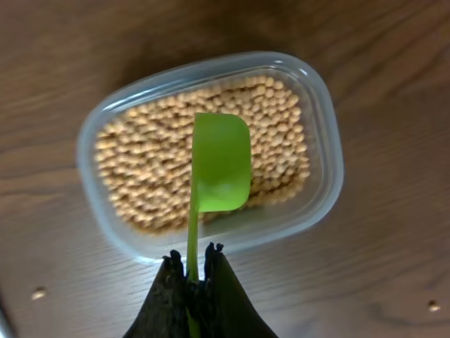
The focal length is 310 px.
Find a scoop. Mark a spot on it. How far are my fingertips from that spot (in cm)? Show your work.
Where the fingertips would meet: pixel (184, 284), depth ≈ 9.5 cm
Scoop: pixel (221, 134), depth ≈ 12.3 cm
Forward = object depth - fingertip depth = 12.3 - 9.5 = 2.8 cm
Right of the fingertips ≈ 1.4 cm
Down from the fingertips ≈ -4.9 cm
Straight-line distance = √(forward² + right² + down²) = √(2.8² + 1.4² + (-4.9)²) = 5.8 cm
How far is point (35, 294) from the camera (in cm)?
29.8
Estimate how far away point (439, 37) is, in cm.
24.3
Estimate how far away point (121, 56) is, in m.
0.253
